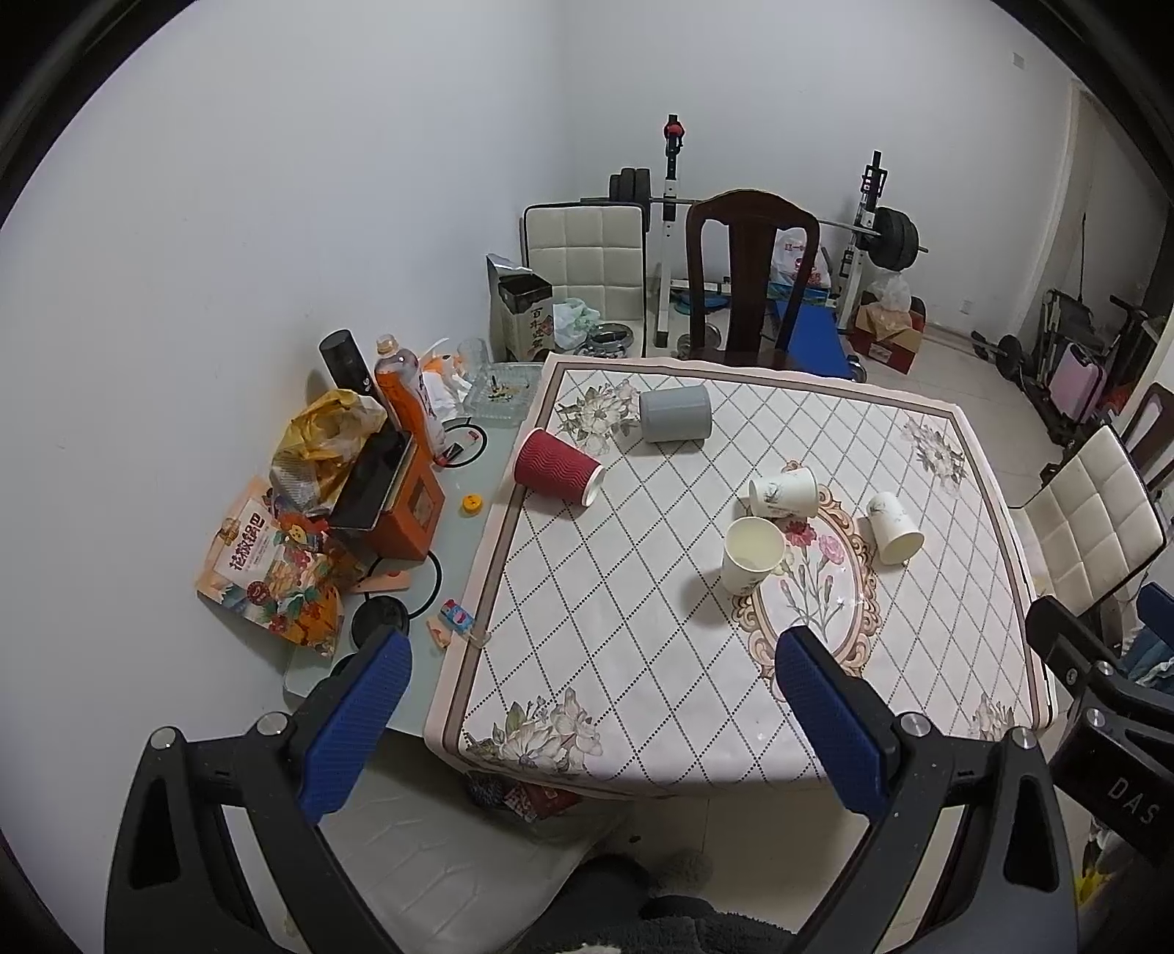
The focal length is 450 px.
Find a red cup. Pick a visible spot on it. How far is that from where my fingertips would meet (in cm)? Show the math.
Where the fingertips would meet: at (588, 615), depth ≈ 13.1 cm
Red cup: at (548, 465), depth ≈ 60.5 cm
Forward = object depth - fingertip depth = 60.5 - 13.1 = 47.4 cm
Right of the fingertips ≈ -5.5 cm
Down from the fingertips ≈ -7.8 cm
Straight-line distance = √(forward² + right² + down²) = √(47.4² + (-5.5)² + (-7.8)²) = 48.4 cm
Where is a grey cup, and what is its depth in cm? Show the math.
Location: (670, 412)
Edges: (640, 418), (711, 411)
Apparent span = √((711 - 640)² + (418 - 411)²) = 71 px
Real span ≈ 10.7 cm
Depth = focal length × real span / apparent span = 450 × 10.7 / 71 = 67.8 cm
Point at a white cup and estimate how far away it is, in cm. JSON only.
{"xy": [756, 544], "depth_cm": 49.8}
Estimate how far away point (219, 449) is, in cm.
40.3
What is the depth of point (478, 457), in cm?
72.3
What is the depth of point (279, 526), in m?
0.478
